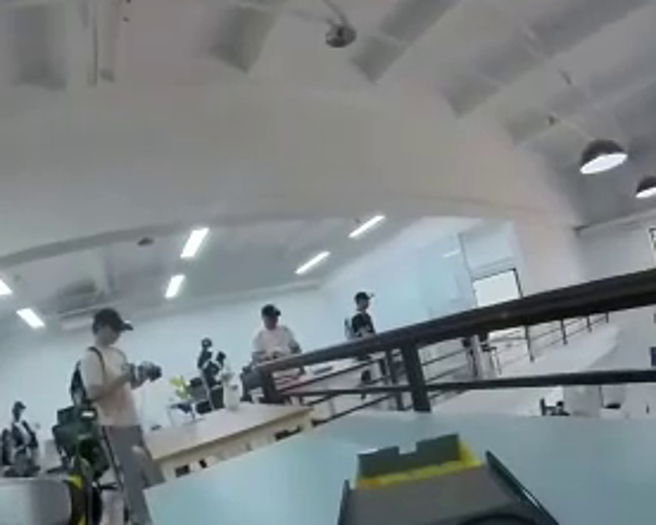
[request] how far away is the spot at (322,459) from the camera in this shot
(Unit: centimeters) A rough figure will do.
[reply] 76
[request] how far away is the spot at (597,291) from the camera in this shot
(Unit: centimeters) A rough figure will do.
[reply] 75
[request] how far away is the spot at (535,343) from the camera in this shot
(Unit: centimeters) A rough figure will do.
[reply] 488
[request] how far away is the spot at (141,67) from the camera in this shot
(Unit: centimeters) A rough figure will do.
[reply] 266
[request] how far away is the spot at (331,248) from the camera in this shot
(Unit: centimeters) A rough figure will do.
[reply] 562
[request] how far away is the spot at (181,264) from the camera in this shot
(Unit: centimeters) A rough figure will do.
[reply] 481
